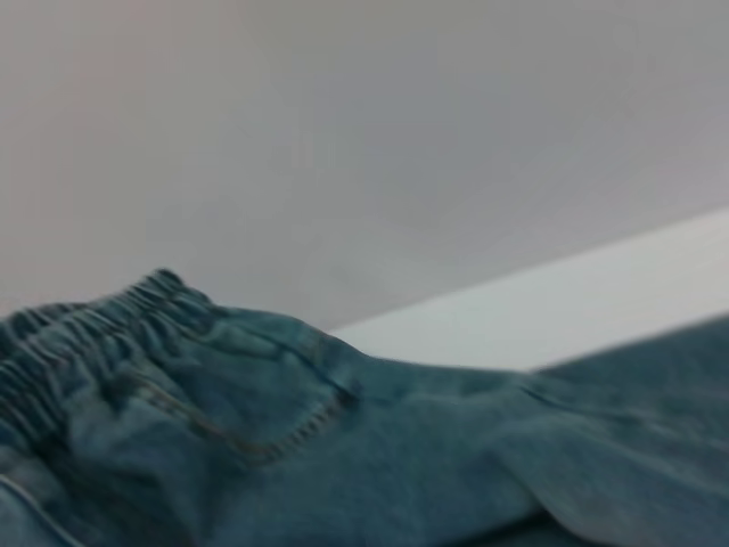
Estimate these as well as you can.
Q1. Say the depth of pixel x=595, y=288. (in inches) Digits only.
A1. 14.7

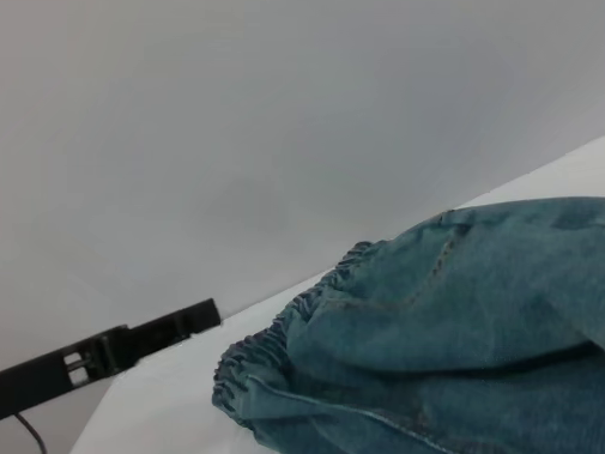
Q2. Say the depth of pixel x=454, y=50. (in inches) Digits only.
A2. 15.8

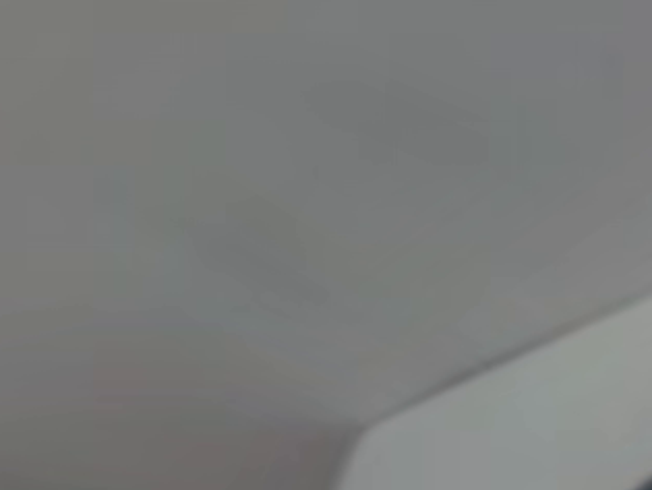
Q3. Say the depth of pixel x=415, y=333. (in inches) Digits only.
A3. 30.8

